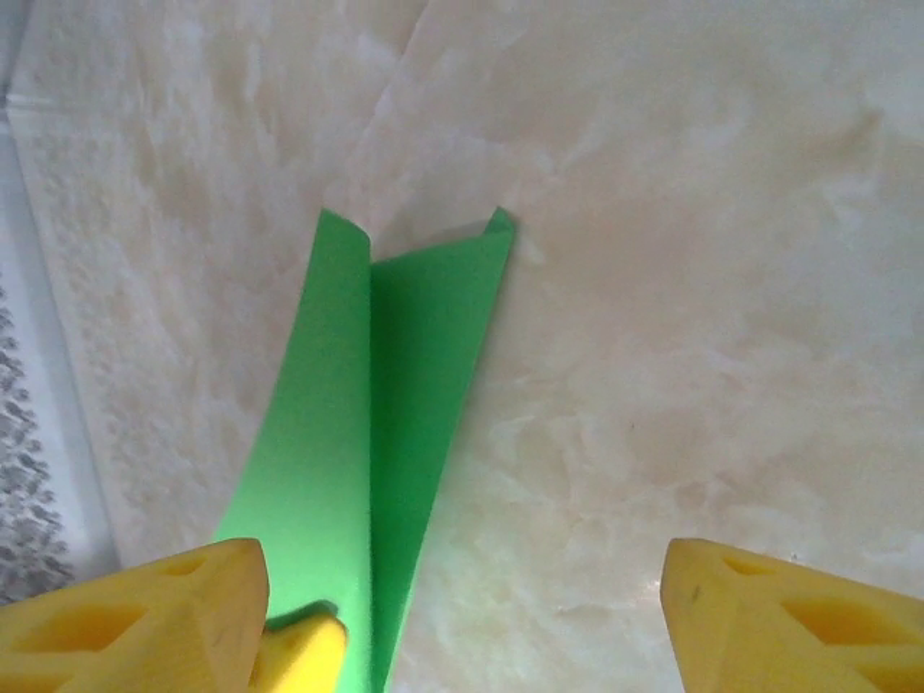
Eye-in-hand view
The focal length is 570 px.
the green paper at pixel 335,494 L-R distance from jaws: 4.0 centimetres to the left
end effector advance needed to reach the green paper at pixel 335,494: 7.4 centimetres
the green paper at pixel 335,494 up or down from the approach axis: down
